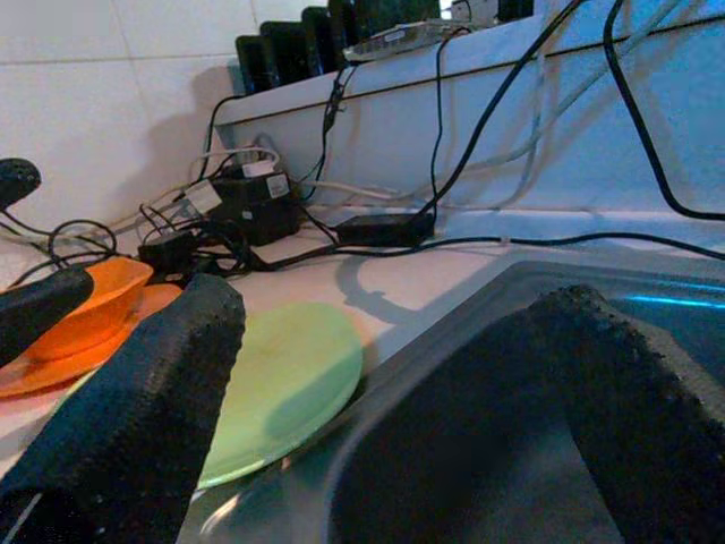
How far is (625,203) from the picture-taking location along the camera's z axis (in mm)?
445

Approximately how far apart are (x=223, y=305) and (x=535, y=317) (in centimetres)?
6.6

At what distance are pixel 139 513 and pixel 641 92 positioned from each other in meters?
0.46

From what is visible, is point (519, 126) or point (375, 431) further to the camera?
point (519, 126)

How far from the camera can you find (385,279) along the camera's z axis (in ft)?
1.69

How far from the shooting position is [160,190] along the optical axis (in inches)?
33.00

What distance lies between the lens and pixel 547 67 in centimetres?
43.6

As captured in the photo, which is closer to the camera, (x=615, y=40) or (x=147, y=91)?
(x=615, y=40)

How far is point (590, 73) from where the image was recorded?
41.1cm

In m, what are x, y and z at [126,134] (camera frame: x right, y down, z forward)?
(-0.415, -0.230, 0.801)

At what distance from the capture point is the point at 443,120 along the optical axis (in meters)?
0.54

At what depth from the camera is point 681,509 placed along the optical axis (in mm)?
62

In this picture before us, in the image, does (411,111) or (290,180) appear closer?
(411,111)

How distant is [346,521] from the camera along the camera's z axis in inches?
9.61

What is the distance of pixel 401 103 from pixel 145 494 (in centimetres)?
56.8

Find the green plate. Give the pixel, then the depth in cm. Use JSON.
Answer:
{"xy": [283, 379], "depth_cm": 34.1}

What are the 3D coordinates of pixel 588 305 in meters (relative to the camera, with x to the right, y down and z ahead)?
(0.043, 0.008, 0.086)

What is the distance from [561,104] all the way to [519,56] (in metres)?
0.07
